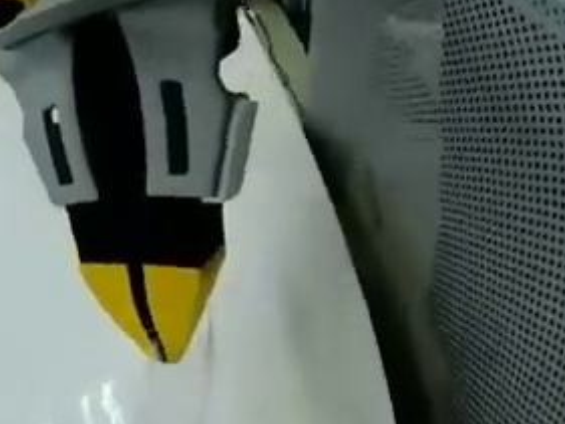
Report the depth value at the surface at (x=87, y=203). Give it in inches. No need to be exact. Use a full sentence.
Looking through the camera, the surface at (x=87, y=203) is about 5in away.

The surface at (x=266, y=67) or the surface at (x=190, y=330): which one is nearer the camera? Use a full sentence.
Of the two, the surface at (x=266, y=67) and the surface at (x=190, y=330), the one nearest the camera is the surface at (x=190, y=330).

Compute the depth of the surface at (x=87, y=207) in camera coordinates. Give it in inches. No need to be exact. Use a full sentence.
The surface at (x=87, y=207) sits 5in from the camera.

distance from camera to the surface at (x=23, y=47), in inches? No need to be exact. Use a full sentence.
Seen from the camera, the surface at (x=23, y=47) lies at a depth of 4in.

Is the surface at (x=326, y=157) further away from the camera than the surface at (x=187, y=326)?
yes

